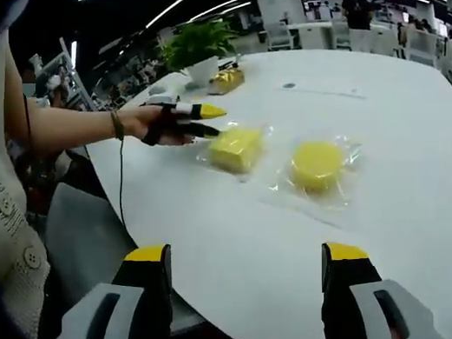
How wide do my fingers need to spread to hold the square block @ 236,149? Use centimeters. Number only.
10.2
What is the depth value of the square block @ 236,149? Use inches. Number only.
12.7
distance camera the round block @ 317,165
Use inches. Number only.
9.8
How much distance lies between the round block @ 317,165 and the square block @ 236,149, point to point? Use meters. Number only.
0.144
